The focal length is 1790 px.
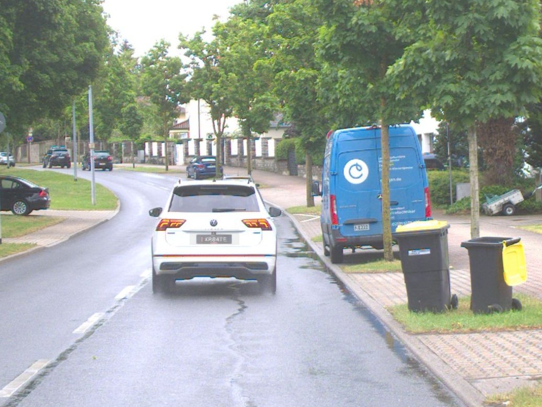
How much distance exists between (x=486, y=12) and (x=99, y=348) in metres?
6.15

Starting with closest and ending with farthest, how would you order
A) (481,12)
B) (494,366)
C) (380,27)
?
(494,366) < (481,12) < (380,27)

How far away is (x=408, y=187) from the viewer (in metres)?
34.1

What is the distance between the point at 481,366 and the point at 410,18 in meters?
17.3

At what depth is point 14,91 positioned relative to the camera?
50.5m

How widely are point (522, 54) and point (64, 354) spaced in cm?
671

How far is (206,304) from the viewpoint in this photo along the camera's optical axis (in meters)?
24.8

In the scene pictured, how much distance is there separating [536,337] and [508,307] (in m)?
2.10

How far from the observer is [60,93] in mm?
59493

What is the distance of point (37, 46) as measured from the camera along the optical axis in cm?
5231

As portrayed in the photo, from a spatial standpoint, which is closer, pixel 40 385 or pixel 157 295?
pixel 40 385

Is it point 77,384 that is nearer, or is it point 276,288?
point 77,384

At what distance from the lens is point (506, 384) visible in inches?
547

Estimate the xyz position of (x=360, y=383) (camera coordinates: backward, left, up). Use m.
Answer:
(-14.66, -0.73, -1.47)

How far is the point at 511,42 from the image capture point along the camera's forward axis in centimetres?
2046

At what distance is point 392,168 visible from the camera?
3405 centimetres

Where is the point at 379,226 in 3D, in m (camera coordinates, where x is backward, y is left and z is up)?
(-33.96, -2.05, -0.43)

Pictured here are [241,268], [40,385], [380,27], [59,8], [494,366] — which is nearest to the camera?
[40,385]

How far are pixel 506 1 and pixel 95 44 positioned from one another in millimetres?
40615

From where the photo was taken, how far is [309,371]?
15.5 metres

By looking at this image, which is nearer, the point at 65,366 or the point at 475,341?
the point at 65,366

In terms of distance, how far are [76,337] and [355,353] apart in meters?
3.54

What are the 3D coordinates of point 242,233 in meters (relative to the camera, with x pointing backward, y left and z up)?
(-24.90, 0.39, -0.42)
